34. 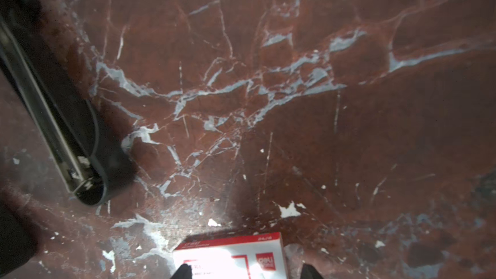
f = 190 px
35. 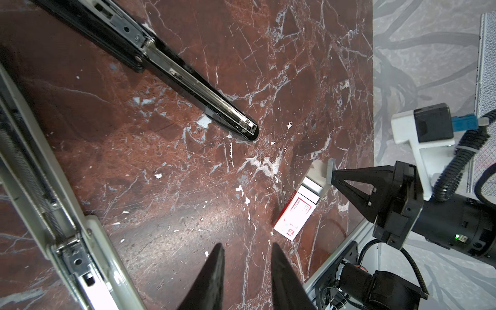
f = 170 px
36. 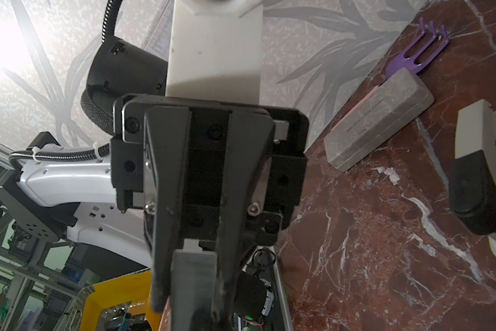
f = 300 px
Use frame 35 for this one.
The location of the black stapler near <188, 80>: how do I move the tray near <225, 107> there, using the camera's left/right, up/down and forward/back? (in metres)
0.034 to the left, then 0.019 up, then 0.025 back

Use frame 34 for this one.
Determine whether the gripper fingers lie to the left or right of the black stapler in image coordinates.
right

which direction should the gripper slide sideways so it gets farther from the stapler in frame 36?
left

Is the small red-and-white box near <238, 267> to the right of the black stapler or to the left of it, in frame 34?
right

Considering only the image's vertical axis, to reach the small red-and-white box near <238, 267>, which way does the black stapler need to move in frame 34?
down

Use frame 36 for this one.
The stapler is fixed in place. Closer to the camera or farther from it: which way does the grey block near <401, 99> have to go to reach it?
closer

